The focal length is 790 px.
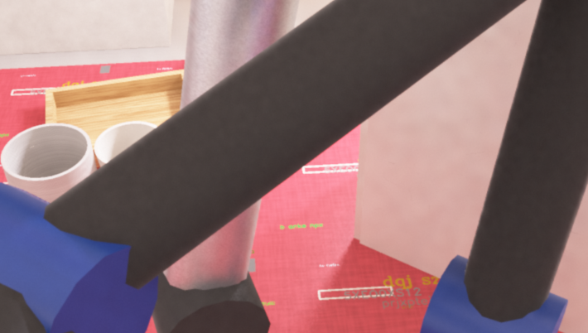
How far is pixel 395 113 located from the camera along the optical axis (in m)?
0.648

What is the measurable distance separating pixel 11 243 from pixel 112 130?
1.535ft

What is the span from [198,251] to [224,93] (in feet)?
0.659

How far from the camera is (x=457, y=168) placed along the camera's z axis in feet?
2.119

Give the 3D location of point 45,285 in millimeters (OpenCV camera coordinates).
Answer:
(-85, 41, 269)

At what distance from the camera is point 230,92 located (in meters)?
0.303

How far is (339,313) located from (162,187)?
1.445 feet

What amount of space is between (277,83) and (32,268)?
0.367ft

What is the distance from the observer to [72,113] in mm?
922

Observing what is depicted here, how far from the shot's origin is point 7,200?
0.301 meters

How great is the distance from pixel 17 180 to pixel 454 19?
47.6 centimetres

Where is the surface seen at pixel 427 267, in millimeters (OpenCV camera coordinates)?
(123, 93, 734)

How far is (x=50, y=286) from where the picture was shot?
0.882 ft

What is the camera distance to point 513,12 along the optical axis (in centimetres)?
53.9

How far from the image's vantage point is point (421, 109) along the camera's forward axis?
63.1 centimetres

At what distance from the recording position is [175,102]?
0.937 meters

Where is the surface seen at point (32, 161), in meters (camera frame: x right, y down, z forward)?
(-0.247, -0.004, 0.742)
